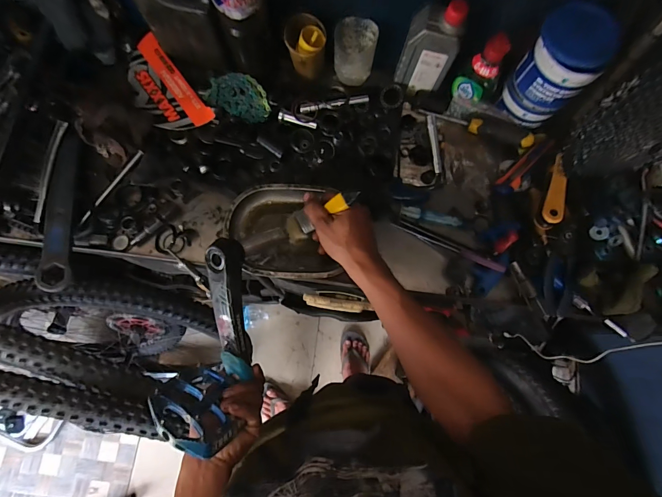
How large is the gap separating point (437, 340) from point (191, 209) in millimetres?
454

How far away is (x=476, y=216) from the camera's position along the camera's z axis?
1.982 feet

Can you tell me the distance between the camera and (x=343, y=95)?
615 mm

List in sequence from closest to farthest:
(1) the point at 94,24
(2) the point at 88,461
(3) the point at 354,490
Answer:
(3) the point at 354,490 < (1) the point at 94,24 < (2) the point at 88,461

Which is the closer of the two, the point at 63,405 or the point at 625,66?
the point at 625,66

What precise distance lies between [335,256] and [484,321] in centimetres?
88.3

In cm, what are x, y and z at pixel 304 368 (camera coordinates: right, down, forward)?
(-10.6, 47.4, 135.2)

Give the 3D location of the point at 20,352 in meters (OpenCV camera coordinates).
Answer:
(-0.611, 0.204, 0.674)

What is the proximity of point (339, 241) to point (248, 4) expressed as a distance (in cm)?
34.0

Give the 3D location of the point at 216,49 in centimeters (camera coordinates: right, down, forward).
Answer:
(-19.0, -32.9, 57.2)

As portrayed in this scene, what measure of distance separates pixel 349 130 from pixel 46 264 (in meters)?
0.509

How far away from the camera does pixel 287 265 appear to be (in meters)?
0.578

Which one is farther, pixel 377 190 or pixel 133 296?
pixel 133 296

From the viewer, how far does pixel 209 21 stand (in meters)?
0.527

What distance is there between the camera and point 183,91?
23.92 inches

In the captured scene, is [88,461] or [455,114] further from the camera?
[88,461]

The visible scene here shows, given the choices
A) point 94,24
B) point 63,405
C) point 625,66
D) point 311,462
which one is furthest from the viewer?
point 63,405

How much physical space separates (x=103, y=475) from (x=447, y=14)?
1.702 metres

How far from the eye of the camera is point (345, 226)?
44.8 centimetres

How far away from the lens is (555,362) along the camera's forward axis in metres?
1.109

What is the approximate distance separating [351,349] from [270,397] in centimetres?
35.5

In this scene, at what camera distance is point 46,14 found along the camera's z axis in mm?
544

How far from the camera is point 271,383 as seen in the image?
1322 mm
